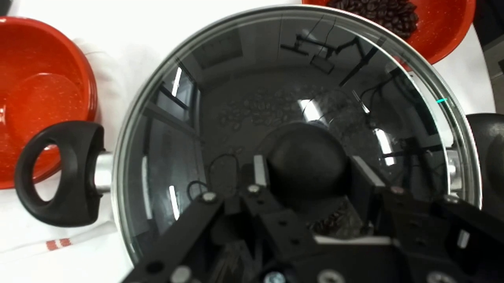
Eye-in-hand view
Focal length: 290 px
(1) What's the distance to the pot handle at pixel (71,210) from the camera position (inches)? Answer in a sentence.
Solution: The depth of the pot handle at pixel (71,210) is 8.9 inches.
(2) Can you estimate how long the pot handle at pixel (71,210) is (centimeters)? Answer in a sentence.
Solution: Physically, the pot handle at pixel (71,210) is about 8.2 centimeters in length.
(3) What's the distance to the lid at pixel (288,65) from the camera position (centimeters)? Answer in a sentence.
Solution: The camera sees the lid at pixel (288,65) at a depth of 22.8 centimeters.
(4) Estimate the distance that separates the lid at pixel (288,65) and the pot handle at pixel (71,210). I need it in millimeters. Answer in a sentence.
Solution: From the lid at pixel (288,65) to the pot handle at pixel (71,210) it is 205 millimeters.
